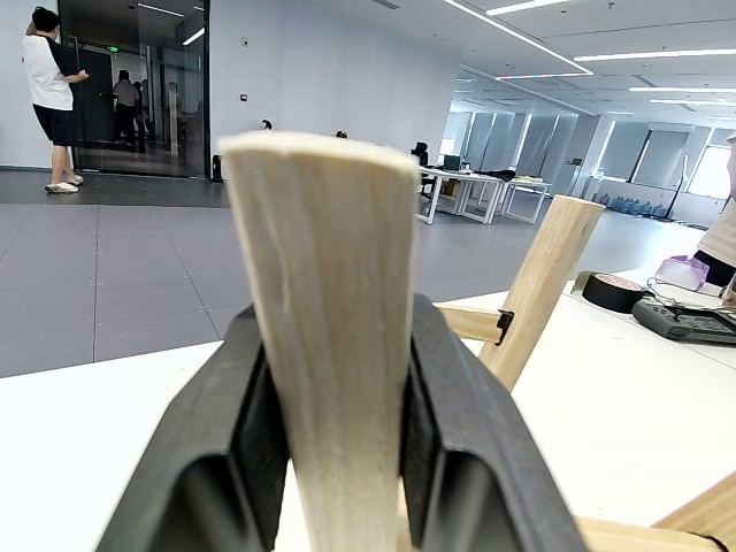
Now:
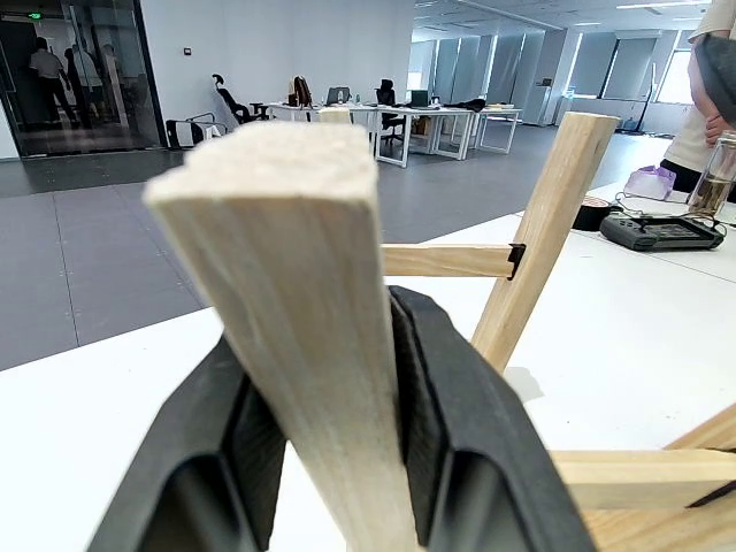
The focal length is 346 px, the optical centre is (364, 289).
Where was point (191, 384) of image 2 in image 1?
on the gripper
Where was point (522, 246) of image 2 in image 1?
moved
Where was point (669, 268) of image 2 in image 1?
[703, 362]
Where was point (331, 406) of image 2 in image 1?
moved
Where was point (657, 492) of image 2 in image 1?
out of view
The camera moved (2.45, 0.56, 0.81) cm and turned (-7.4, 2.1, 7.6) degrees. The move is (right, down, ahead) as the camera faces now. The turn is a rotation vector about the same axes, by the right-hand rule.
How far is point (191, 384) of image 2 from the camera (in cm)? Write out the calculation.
In image 1: it moves with the camera, so can't triangulate
Depth by eye ≈ 6.4 cm
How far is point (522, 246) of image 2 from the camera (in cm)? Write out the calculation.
In image 1: it moved, so can't triangulate
Depth by eye ≈ 20.5 cm
